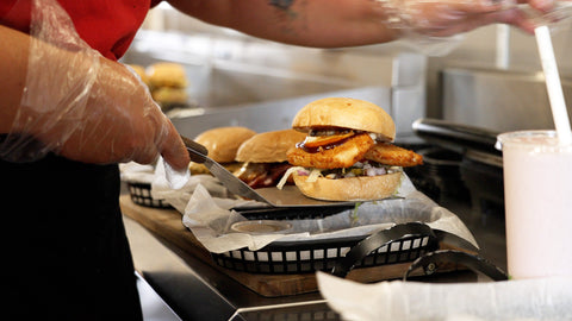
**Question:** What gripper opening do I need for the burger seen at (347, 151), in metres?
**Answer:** Around 0.117 metres, I'd say.

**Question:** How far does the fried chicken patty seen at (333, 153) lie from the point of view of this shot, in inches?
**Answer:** Approximately 47.8 inches.

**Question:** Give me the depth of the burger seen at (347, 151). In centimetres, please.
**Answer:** 120.7 centimetres from the camera.

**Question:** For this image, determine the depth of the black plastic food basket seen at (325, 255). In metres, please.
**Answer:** Its depth is about 1.080 metres.

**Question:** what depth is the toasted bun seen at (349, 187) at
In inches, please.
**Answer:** I'd estimate 47.6 inches.

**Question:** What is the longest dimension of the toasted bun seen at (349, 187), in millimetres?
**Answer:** I'd guess 112 millimetres.

